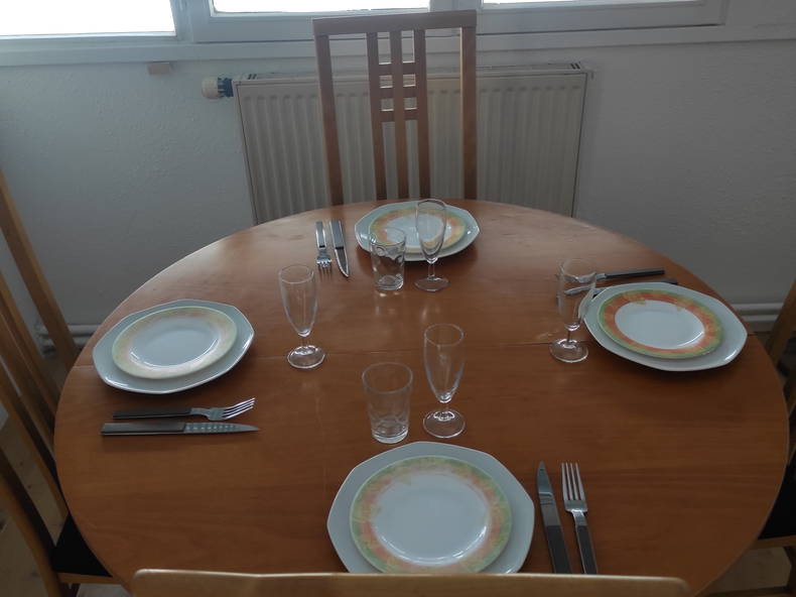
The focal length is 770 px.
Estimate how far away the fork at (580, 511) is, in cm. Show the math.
Opposite edges: (568, 462), (587, 574)
Actual size: about 13.7 cm
Apparent size = sqrt((587 - 568)^2 + (574 - 462)^2) = 114 px
Depth = focal length * actual size / apparent size = 770 * 13.7 / 114 = 92.5 cm
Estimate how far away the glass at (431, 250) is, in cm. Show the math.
Opposite edges: (430, 198), (432, 292)
Actual size: about 16.7 cm
Apparent size = sqrt((432 - 430)^2 + (292 - 198)^2) = 94 px
Depth = focal length * actual size / apparent size = 770 * 16.7 / 94 = 136.8 cm
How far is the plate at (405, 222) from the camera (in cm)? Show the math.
Opposite edges: (354, 231), (479, 231)
Actual size: about 25.6 cm
Apparent size = 479 - 354 = 125 px
Depth = focal length * actual size / apparent size = 770 * 25.6 / 125 = 157.7 cm
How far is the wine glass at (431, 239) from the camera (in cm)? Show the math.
Opposite edges: (431, 198), (432, 291)
Actual size: about 16.5 cm
Apparent size = sqrt((432 - 431)^2 + (291 - 198)^2) = 93 px
Depth = focal length * actual size / apparent size = 770 * 16.5 / 93 = 136.6 cm
